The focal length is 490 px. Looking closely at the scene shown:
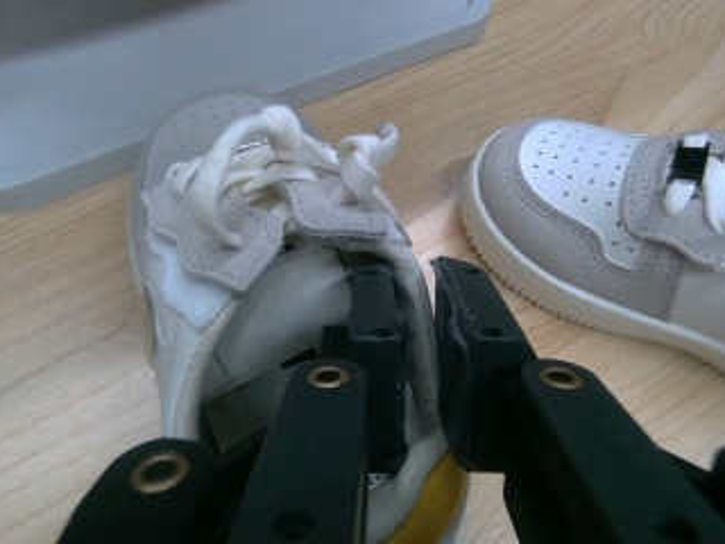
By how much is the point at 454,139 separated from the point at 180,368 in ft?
0.517

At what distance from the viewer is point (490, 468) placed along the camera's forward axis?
80 millimetres

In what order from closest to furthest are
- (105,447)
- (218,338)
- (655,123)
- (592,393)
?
(592,393)
(218,338)
(105,447)
(655,123)

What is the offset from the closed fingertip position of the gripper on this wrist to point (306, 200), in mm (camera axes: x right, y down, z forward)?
(-22, -22, -13)

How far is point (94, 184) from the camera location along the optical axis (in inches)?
7.24

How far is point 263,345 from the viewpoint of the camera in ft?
0.314

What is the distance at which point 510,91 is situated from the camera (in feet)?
0.737

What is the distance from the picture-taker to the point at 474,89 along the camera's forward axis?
0.223 meters

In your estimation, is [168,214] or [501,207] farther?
[501,207]

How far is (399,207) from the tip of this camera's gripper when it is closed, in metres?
0.082

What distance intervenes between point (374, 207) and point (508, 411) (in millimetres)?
53

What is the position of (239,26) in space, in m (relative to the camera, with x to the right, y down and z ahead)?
(-0.055, -0.110, 0.220)

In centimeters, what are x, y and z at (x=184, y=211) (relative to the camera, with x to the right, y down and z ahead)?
(-3.7, -1.3, 10.3)

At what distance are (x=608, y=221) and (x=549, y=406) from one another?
0.322ft

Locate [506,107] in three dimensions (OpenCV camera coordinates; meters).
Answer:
(0.064, -0.074, 0.219)

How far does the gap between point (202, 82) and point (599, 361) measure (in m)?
0.185

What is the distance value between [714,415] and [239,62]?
22.3 cm

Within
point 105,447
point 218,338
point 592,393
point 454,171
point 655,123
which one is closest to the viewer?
point 592,393

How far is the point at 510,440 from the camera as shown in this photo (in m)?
0.076

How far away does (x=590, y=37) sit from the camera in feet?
0.814

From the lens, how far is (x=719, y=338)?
0.475ft

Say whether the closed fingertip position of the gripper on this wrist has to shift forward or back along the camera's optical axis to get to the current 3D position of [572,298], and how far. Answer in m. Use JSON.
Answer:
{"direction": "forward", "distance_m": 0.044}

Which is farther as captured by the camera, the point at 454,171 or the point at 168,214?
the point at 454,171

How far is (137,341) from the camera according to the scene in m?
0.158

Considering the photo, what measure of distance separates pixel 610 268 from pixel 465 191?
0.179 feet

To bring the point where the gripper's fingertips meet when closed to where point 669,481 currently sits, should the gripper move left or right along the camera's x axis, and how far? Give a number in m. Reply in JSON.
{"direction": "right", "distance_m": 0.022}
